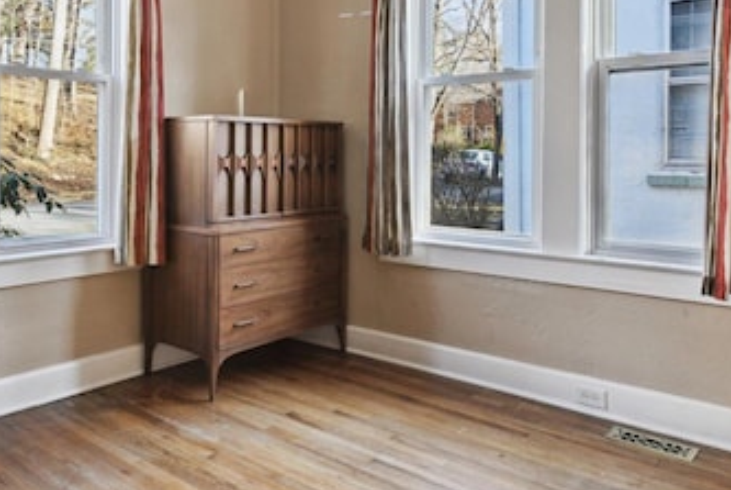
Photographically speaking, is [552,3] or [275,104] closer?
[552,3]

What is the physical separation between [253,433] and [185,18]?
2.24m

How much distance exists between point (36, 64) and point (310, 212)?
171 cm

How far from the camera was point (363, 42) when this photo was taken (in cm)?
382

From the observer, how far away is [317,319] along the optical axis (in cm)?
383

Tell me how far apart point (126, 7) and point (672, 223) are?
108 inches

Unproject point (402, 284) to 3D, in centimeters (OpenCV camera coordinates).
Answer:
(18, 21, 386)

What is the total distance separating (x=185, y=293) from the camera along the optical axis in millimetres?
3258

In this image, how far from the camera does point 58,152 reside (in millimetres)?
3032

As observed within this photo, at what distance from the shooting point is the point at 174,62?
11.4 feet

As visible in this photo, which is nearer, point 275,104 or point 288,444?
point 288,444

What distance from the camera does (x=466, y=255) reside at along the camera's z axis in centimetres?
362

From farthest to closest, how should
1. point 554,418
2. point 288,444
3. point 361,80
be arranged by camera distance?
point 361,80
point 554,418
point 288,444

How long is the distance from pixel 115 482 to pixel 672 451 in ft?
7.17

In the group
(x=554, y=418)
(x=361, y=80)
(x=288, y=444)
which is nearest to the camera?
(x=288, y=444)

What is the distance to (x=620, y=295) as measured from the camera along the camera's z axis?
3.27 metres

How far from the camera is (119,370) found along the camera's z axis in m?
3.33

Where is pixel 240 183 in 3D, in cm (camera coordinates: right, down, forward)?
(-65, -32, 329)

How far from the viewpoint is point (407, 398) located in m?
3.38

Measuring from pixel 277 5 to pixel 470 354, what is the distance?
7.96 ft

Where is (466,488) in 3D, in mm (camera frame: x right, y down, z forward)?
(325, 843, 2558)

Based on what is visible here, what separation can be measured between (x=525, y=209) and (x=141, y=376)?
7.12 feet
